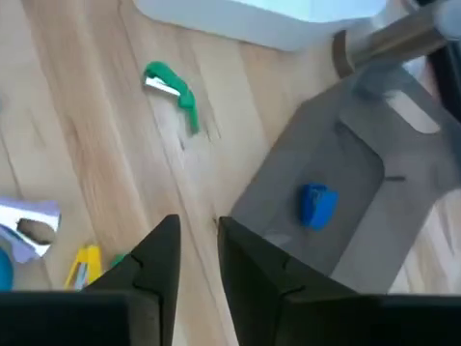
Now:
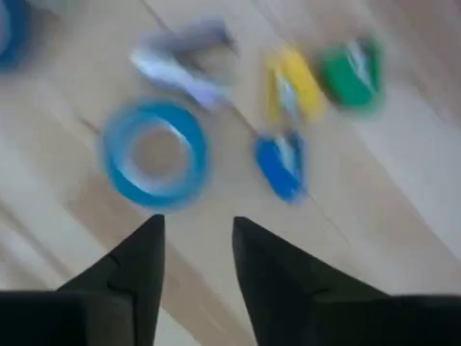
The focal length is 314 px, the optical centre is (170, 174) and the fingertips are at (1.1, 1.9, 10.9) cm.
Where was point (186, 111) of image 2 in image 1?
[6, 255]
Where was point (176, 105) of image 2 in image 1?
[1, 248]
